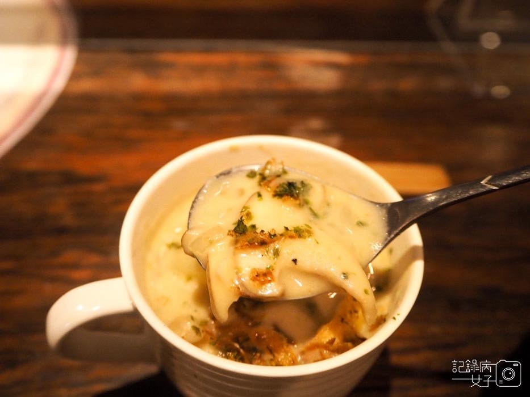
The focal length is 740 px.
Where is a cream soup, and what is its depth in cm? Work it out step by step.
Position in the image: (270, 270)
Edges: (145, 266), (387, 271)
Size in pixels = √((387 − 145)² + (271 − 266)²) = 242 px
Physical size ≈ 6.9 cm
Distance from the camera = focal length × physical size / size in pixels = 740 × 6.9 / 242 = 21.1 cm
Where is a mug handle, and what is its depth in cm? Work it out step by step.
Position in the image: (91, 340)
Edges: (50, 309), (153, 345)
Size in pixels = √((153 − 50)² + (345 − 309)²) = 109 px
Physical size ≈ 2.9 cm
Distance from the camera = focal length × physical size / size in pixels = 740 × 2.9 / 109 = 19.7 cm
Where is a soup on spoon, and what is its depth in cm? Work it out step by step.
Position in the image: (282, 238)
Edges: (188, 228), (372, 250)
Size in pixels = √((372 − 188)² + (250 − 228)²) = 185 px
Physical size ≈ 5.2 cm
Distance from the camera = focal length × physical size / size in pixels = 740 × 5.2 / 185 = 20.8 cm
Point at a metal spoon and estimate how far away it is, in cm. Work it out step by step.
Position in the image: (412, 204)
Edges: (190, 210), (528, 178)
Size in pixels = √((528 − 190)² + (210 − 178)²) = 340 px
Physical size ≈ 9.7 cm
Distance from the camera = focal length × physical size / size in pixels = 740 × 9.7 / 340 = 21.1 cm
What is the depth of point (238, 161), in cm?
23.8
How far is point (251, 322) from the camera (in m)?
0.21
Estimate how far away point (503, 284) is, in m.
0.27
